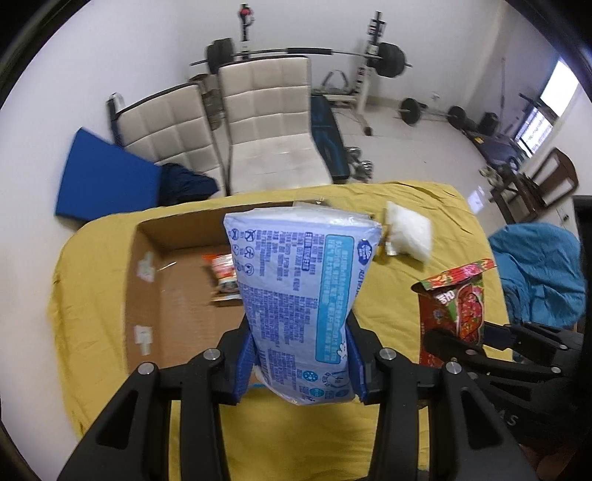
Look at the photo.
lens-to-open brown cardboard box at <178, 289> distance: 38.2 cm
